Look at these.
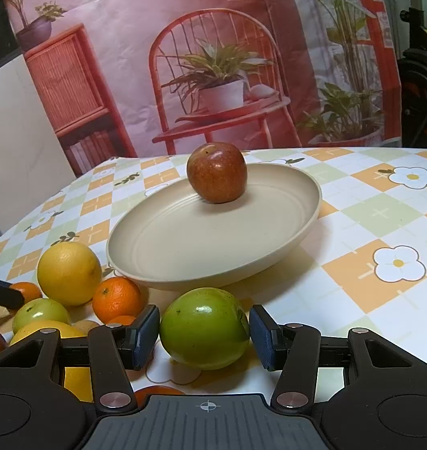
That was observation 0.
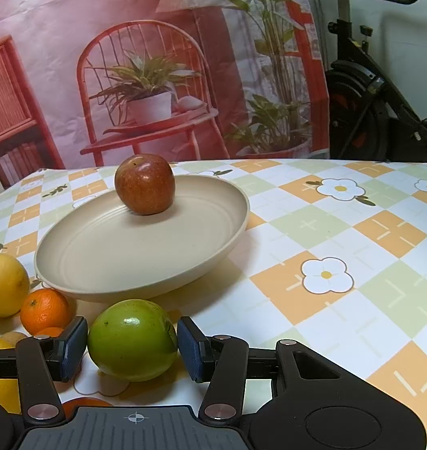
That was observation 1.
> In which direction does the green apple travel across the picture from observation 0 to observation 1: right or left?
left
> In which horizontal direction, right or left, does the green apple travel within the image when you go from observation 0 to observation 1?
left
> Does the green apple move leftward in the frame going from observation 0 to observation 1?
yes
